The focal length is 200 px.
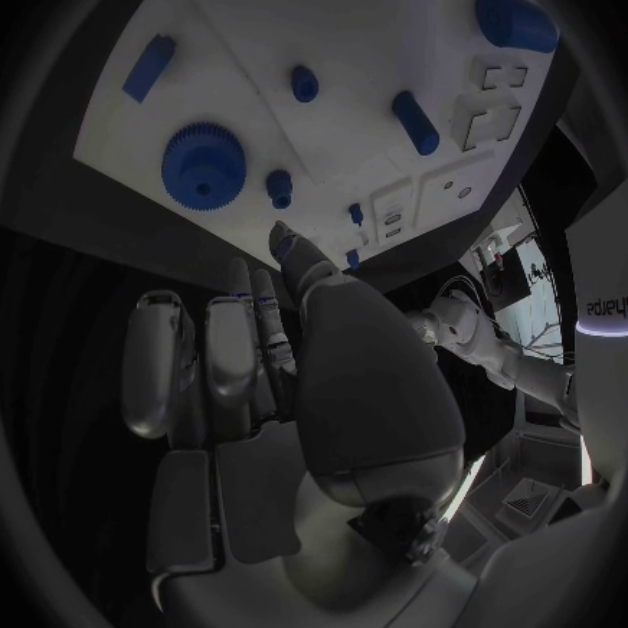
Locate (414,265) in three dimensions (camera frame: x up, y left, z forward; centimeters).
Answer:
(10.5, -27.7, 49.1)

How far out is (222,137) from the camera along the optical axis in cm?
9.6

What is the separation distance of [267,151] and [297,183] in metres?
0.04

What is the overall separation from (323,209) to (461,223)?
0.33 metres

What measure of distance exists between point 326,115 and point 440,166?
162mm

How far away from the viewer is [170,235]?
16.2 cm

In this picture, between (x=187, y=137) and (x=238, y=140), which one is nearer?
(x=187, y=137)

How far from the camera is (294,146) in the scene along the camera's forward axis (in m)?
0.11

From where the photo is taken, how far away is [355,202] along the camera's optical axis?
0.677 feet

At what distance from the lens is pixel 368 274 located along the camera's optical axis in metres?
0.44

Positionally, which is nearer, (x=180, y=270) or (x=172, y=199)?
(x=172, y=199)

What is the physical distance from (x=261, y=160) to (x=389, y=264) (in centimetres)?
36.8

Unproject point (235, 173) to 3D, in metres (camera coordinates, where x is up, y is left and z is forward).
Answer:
(0.080, 0.056, 0.119)

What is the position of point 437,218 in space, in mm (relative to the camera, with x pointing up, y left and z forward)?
(128, -208, 273)

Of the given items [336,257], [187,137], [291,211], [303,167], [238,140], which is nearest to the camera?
[187,137]

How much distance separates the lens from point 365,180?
0.18m

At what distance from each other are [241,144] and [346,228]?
167 millimetres

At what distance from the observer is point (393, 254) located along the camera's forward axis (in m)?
0.38

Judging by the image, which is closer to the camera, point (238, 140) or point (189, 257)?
point (238, 140)

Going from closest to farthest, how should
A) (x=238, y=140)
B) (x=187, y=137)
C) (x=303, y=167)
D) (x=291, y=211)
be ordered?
(x=187, y=137), (x=238, y=140), (x=303, y=167), (x=291, y=211)

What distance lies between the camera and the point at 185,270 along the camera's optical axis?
22.0cm

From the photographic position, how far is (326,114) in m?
0.10

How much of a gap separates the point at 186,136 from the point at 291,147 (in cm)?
7.7
